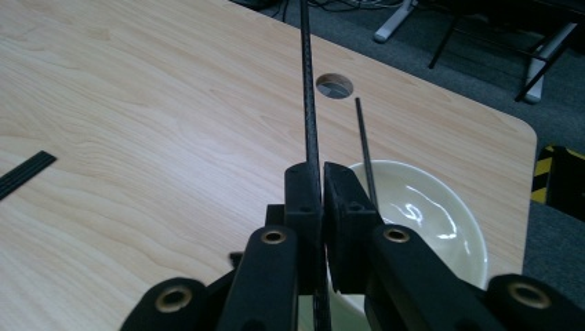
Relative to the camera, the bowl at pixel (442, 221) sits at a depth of 23.6 cm.
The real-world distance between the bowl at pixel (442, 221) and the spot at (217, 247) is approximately 18.7 cm.
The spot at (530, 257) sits 95.3 cm from the camera.
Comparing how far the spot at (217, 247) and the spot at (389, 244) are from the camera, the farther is the spot at (217, 247).
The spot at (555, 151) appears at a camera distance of 121.3 cm.
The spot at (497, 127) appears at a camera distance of 37.0 cm.
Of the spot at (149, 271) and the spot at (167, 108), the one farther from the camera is the spot at (167, 108).
